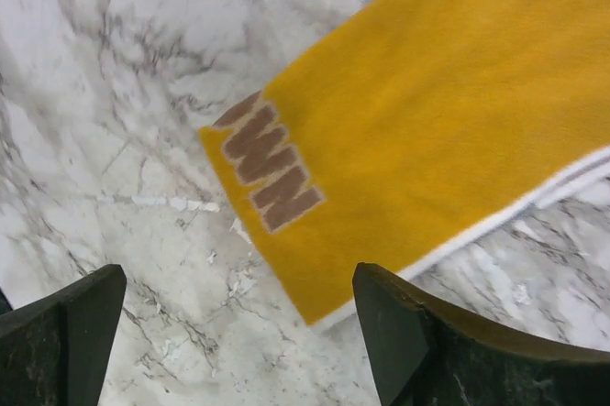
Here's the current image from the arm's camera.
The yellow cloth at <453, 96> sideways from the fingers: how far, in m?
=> 0.109 meters right.
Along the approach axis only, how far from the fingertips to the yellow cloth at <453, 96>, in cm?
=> Approx. 9.8 centimeters.
